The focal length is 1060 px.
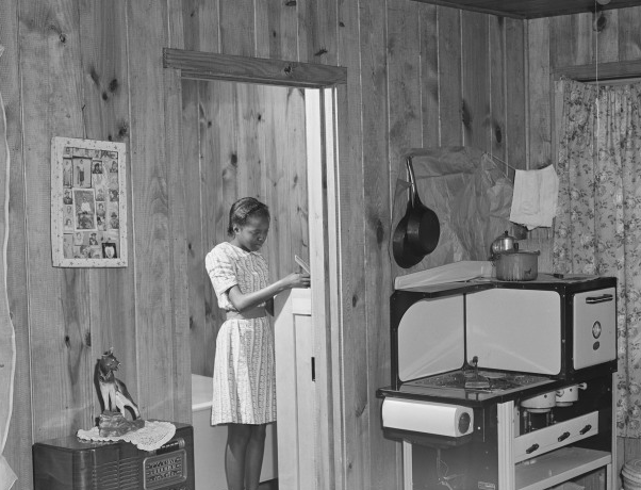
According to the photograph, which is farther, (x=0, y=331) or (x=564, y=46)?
(x=564, y=46)

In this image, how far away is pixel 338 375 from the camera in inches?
161

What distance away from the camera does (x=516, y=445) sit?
3886mm

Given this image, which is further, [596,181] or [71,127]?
[596,181]

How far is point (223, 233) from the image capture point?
18.5 ft

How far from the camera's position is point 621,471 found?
4.73m

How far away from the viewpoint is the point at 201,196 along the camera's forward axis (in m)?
5.52

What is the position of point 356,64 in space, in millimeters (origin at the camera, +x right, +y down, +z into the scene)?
(140, -709, 4163)

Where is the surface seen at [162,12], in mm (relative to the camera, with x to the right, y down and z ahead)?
(-509, -750, 3415)

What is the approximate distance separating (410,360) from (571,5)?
1.82 meters

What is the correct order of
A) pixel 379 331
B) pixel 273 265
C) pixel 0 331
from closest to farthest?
pixel 0 331 → pixel 379 331 → pixel 273 265

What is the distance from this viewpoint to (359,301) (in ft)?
13.7

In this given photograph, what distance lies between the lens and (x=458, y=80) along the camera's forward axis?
4704mm

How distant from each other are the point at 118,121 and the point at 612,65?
102 inches

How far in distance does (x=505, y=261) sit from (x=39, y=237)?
2.08 metres

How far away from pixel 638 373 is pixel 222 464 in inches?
78.5

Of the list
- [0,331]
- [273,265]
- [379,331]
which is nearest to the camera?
[0,331]

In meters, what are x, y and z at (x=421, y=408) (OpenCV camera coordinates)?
(0.37, 0.61, 3.91)

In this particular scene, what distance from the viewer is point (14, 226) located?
302 cm

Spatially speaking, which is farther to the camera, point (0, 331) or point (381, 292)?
point (381, 292)

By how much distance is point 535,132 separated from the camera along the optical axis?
512cm

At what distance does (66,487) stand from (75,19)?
1.36 metres

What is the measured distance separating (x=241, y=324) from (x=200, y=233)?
36.4 inches
